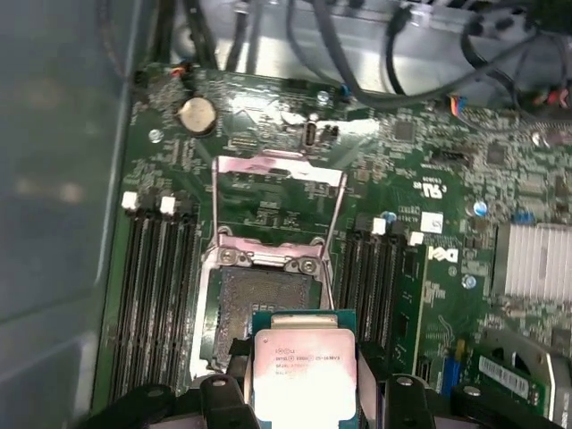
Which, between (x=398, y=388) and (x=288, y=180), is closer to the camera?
(x=398, y=388)

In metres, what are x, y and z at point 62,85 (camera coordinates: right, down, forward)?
(-0.092, -0.055, 0.144)

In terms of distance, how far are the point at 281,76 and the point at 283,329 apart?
0.158 meters

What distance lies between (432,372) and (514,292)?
6.7 centimetres

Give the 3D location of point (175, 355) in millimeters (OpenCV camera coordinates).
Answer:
(-64, 79, 203)

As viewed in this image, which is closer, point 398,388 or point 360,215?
point 398,388

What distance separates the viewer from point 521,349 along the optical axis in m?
0.160

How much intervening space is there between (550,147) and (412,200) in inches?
3.73

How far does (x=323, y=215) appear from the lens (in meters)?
0.211

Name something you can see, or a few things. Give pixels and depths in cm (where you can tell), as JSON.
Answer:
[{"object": "dark open socket", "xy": [259, 307]}, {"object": "cpu", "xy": [303, 368], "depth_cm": 14.4}, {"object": "finned heatsink", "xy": [535, 260], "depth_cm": 20.6}]

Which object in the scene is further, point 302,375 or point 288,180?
point 288,180

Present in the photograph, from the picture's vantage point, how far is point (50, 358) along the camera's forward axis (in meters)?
0.162

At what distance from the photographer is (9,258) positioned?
0.416 feet

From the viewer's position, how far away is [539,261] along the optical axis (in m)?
0.206

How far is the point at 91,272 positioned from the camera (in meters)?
0.189

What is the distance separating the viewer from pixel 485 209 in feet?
0.675

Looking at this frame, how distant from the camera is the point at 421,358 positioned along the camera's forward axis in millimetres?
206

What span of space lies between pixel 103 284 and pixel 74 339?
0.105ft
